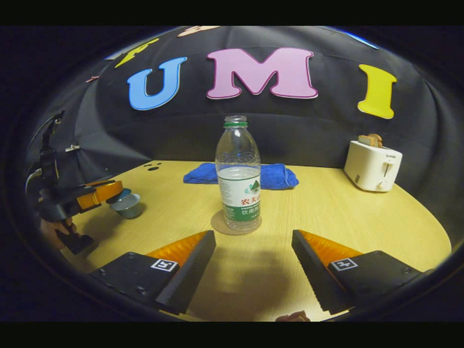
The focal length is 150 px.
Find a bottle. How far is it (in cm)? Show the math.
Pixel: (239, 162)
Endpoints: (218, 176), (260, 172)
Apparent size = √((260 − 218)² + (176 − 172)²) = 42 px
Real size ≈ 5.8 cm
Distance = focal length × real size / apparent size = 150 × 5.8 / 42 = 20.7 cm
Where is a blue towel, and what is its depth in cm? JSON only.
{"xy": [279, 179], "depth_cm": 45.5}
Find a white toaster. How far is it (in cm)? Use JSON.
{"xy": [374, 162], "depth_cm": 32.9}
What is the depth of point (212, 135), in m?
0.559
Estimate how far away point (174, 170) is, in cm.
54.4
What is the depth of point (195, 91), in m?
0.448
